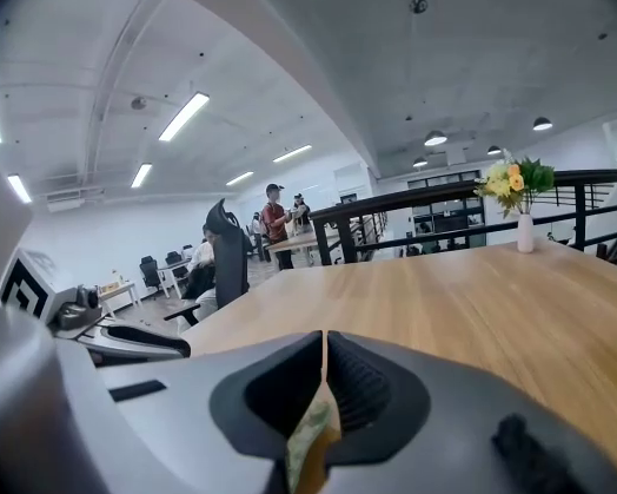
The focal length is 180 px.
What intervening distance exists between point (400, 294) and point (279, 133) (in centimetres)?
535.2

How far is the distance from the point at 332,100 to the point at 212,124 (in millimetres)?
3217

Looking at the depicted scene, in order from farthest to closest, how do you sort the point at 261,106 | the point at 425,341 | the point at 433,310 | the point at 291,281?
the point at 261,106, the point at 291,281, the point at 433,310, the point at 425,341

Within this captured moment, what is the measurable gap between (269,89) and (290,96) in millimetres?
520

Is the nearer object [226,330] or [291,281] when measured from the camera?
[226,330]

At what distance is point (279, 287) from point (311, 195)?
521.2 centimetres

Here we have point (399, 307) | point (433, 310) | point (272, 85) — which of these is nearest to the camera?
point (433, 310)

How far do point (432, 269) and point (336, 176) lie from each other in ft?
17.200

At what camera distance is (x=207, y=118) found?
3051mm

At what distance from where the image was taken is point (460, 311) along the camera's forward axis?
256 millimetres

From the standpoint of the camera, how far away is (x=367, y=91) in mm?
2757

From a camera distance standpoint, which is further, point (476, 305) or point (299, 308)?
point (299, 308)

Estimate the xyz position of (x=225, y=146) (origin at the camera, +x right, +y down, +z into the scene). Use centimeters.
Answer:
(-236.6, -277.6, 440.5)

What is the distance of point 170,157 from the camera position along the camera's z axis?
3.842 metres

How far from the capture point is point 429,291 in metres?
0.360

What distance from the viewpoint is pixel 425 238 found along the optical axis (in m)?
0.796

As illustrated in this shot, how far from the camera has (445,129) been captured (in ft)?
12.610

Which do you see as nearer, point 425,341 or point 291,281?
point 425,341

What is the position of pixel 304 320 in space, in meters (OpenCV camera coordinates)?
(-0.011, 0.171, 0.399)

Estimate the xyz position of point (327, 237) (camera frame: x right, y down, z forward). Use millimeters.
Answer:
(217, -106, 1974)

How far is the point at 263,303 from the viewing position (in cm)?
55.1

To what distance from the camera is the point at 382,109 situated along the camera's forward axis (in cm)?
331.1

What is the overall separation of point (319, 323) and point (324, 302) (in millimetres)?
100
